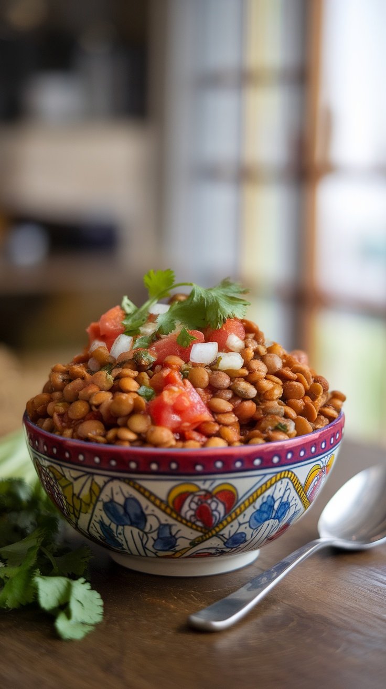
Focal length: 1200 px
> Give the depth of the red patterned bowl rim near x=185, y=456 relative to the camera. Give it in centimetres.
50.0 centimetres.
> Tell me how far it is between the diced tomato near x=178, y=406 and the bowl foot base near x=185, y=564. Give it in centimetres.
8.0 centimetres.
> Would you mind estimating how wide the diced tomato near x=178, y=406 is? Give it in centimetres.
2.1 centimetres.
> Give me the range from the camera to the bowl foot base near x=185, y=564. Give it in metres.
0.547 metres.
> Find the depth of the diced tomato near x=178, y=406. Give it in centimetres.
51.7 centimetres.
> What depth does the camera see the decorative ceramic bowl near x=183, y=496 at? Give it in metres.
0.507 metres.
